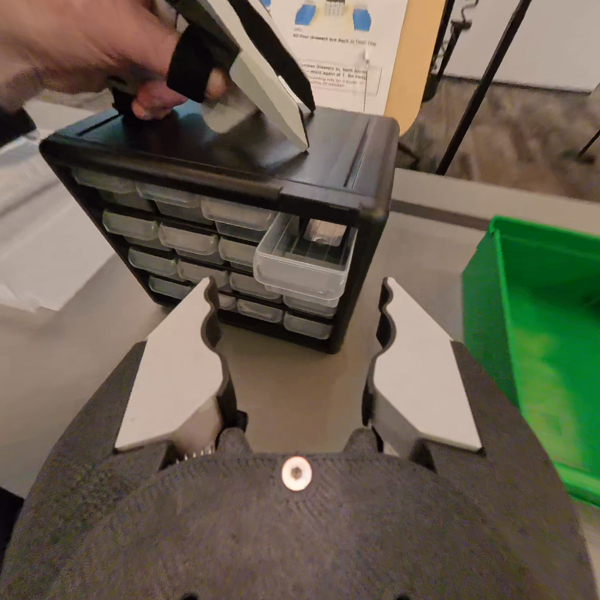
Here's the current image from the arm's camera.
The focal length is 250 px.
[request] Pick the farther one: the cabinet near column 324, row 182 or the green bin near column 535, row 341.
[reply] green bin
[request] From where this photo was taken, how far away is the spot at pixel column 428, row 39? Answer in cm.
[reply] 32.3
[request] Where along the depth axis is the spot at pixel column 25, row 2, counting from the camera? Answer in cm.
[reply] 13.3
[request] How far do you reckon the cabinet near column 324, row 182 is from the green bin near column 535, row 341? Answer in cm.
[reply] 37.5
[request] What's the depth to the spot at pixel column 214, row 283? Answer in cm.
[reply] 12.0
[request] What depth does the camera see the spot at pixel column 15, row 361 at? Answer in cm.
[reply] 30.7
